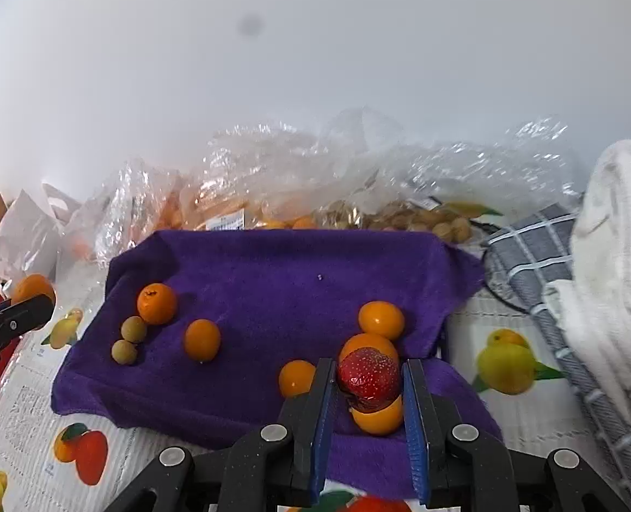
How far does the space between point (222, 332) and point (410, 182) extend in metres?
0.215

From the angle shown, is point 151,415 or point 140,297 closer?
point 151,415

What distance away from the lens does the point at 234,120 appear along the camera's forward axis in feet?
1.349

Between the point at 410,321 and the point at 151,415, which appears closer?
the point at 151,415

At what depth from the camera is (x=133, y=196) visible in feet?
1.330

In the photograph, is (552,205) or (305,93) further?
(305,93)

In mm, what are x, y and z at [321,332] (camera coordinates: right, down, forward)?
(4, 63, 273)

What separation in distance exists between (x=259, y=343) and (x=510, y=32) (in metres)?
0.412

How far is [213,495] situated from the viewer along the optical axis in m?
0.065

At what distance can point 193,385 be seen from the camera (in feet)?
0.820

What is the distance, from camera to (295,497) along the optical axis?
2.48 inches

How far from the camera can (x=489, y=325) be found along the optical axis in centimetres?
25.3

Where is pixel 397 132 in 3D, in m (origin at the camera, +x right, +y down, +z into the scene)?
(0.077, -0.124, 0.310)

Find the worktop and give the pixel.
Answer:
(36,457)

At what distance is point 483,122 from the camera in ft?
1.113

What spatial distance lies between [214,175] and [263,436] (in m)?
0.358

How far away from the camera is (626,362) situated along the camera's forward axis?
145 millimetres

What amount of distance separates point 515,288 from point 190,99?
448mm
